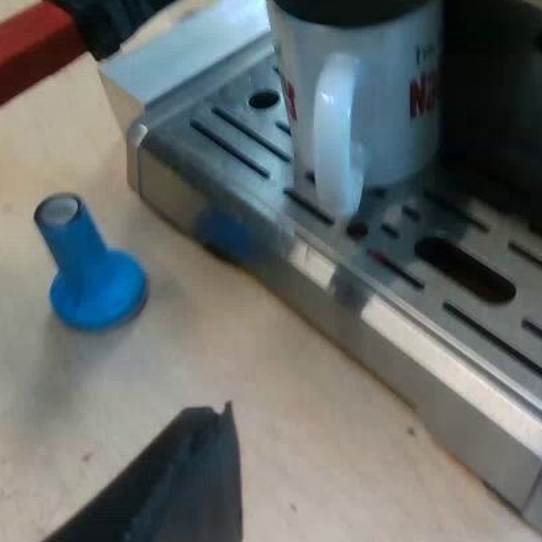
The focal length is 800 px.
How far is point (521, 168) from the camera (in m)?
0.417
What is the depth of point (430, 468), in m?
0.375
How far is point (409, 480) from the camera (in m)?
0.373
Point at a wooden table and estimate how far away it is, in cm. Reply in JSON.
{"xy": [71, 439], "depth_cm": 39.5}
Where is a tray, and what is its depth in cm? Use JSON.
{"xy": [375, 307], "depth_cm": 36.9}
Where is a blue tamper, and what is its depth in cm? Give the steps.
Pixel: (87, 268)
Edge pixels: (80, 197), (106, 327)
Span in the image = √((106 − 80)² + (327 − 197)²) = 133 px
True span ≈ 7.2 cm
Depth = focal length × true span / span in the image = 800 × 7.2 / 133 = 43.3 cm
